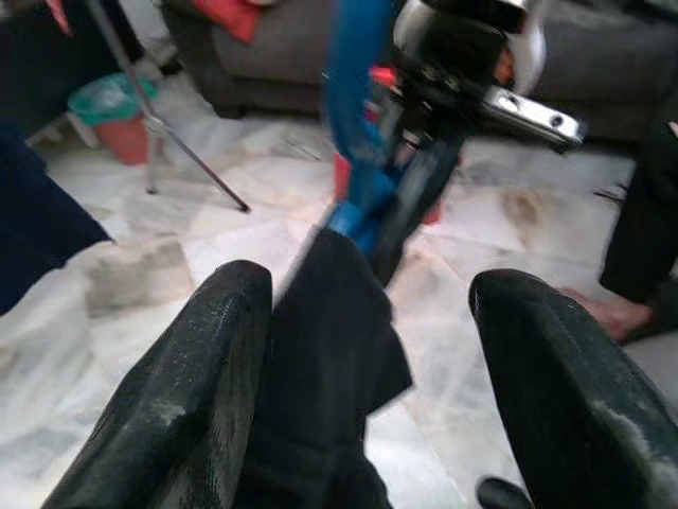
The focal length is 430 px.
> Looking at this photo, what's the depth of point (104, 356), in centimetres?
Close to 110.4cm.
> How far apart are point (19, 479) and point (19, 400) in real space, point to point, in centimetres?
Roughly 19.7cm.
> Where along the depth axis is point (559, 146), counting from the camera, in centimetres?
Close to 19.0cm.
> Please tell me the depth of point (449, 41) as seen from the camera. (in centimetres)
Around 18.4cm.
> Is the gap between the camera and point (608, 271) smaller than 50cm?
No.
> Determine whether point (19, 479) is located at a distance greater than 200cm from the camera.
No.
